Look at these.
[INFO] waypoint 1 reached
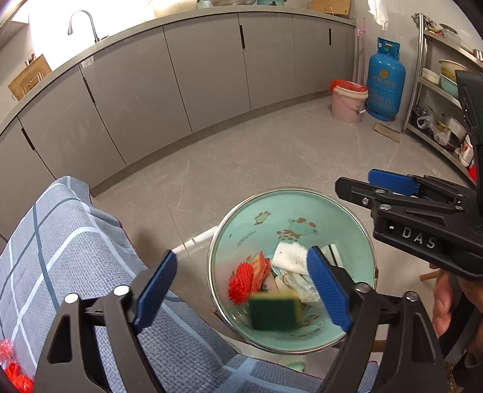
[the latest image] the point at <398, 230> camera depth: 7.5cm
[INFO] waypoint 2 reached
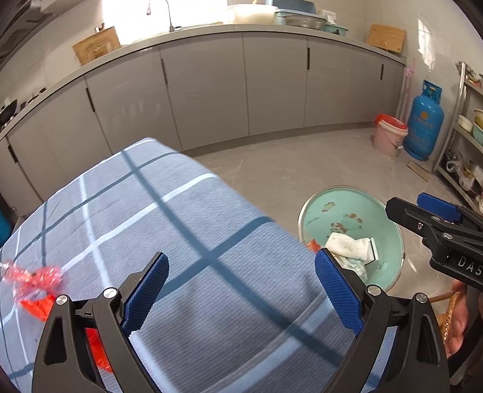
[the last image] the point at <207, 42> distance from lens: 73.3cm
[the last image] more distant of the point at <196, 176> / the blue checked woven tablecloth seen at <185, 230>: the point at <196, 176>
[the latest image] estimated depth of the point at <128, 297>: 6.4cm
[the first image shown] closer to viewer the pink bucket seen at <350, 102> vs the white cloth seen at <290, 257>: the white cloth
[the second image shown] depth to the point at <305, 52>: 88.4cm
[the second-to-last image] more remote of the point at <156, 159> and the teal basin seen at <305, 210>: the point at <156, 159>
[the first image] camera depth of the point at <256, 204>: 27.7cm
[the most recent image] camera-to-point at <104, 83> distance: 68.3cm
